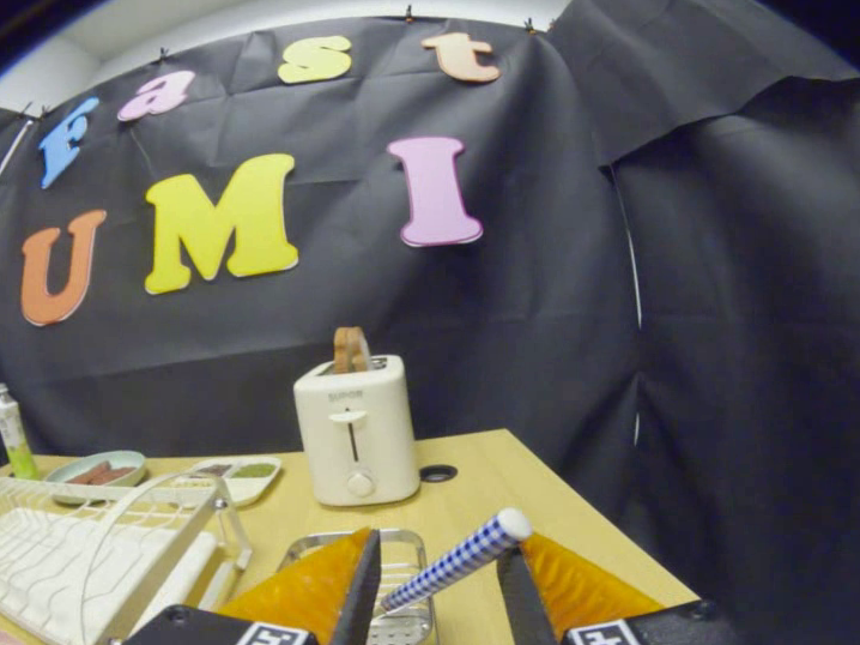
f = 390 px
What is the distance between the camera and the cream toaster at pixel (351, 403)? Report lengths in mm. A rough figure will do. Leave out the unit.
374
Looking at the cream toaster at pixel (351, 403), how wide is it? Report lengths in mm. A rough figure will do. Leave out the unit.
117
